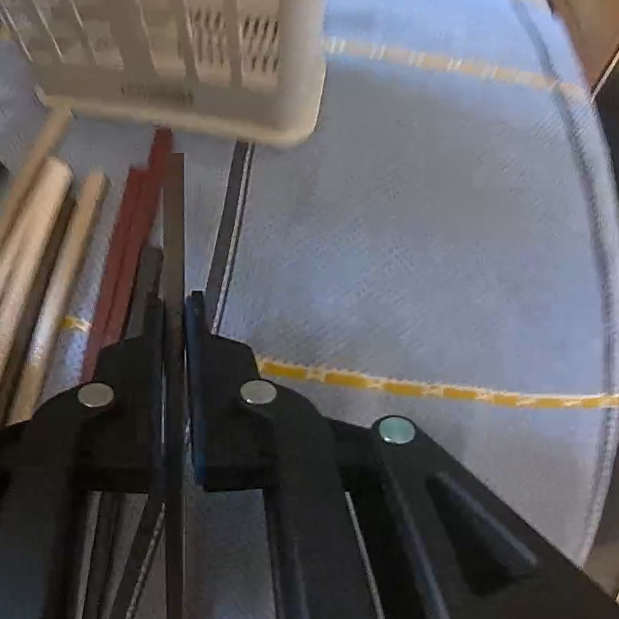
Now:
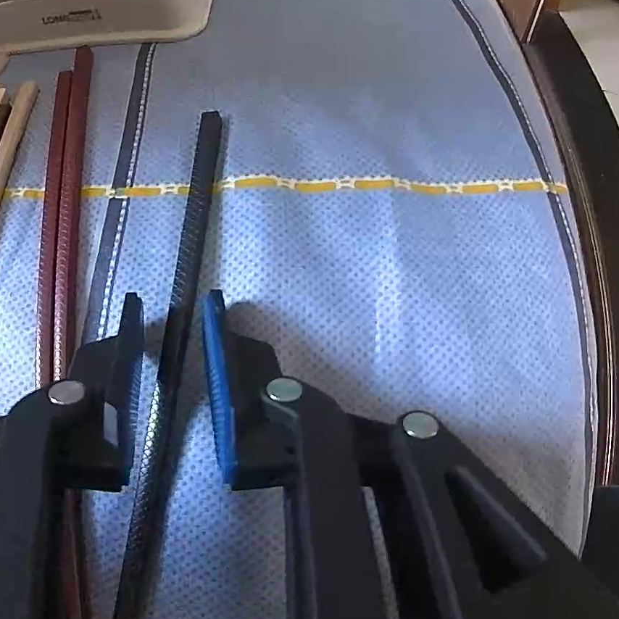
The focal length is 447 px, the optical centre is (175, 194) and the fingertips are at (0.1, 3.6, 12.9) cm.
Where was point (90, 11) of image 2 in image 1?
[182, 92]
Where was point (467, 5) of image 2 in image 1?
[586, 150]
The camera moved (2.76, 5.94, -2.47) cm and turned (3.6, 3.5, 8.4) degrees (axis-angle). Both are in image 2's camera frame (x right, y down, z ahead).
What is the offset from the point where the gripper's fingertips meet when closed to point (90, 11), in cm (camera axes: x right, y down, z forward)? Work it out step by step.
Same point in image 1: (182, 92)
Lens distortion: too large to triangulate
Estimated depth ≈ 20.0 cm
Right of the camera ≈ -4.1 cm
Down from the camera ≈ -8.8 cm
From the fingertips = (right, down, depth) − fingertips = (-4.1, -8.8, 20.0) − (0.1, 3.6, 12.9) = (-4.2, -12.4, 7.1) cm
Is that point where the fingertips would close? no
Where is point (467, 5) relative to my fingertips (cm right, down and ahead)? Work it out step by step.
Same point in image 1: (586, 150)
Lens distortion: too large to triangulate
Estimated depth ≈ 18.3 cm
Right of the camera ≈ 15.4 cm
Down from the camera ≈ -10.0 cm
From the fingertips = (right, down, depth) − fingertips = (15.4, -10.0, 18.3) − (0.1, 3.6, 12.9) = (15.3, -13.6, 5.4) cm
Is that point where the fingertips would close? no
